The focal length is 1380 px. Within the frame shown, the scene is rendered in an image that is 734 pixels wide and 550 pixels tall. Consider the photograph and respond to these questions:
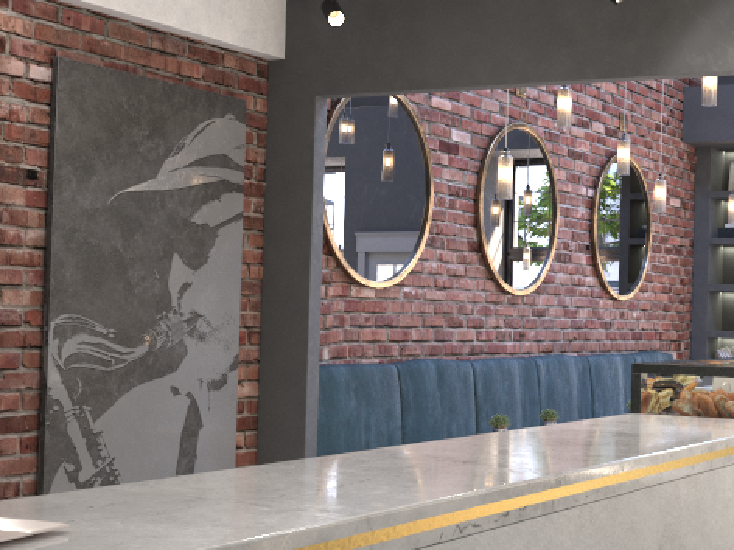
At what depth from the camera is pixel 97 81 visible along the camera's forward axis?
6095 mm

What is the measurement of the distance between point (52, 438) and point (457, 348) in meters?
3.45

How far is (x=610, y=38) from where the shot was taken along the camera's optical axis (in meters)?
6.09

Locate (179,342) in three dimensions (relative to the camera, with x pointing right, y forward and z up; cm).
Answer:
(-86, 655, -31)

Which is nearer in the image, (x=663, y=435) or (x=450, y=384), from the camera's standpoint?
(x=663, y=435)

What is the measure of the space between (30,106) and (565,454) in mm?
3667

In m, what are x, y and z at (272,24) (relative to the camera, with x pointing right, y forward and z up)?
(-0.46, 7.01, 1.26)

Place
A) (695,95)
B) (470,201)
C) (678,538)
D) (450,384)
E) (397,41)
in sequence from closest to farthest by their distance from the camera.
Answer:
1. (678,538)
2. (397,41)
3. (450,384)
4. (470,201)
5. (695,95)

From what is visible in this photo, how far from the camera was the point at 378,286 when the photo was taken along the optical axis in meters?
7.94

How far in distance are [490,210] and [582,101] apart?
5.63 ft

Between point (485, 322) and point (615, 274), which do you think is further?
point (615, 274)

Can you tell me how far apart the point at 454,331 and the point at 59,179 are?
136 inches

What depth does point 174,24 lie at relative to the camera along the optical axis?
642 cm

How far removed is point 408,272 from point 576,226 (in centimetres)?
248

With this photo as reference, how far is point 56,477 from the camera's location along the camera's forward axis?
5.93 meters

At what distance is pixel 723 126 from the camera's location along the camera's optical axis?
1189 centimetres

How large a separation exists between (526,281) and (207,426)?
136 inches

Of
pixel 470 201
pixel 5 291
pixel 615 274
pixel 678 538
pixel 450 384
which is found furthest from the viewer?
pixel 615 274

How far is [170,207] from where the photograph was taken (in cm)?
649

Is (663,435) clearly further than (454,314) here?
No

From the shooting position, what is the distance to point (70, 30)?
6.04 meters

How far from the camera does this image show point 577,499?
257 centimetres

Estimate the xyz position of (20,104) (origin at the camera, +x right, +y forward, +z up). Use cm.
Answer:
(-140, 581, 69)
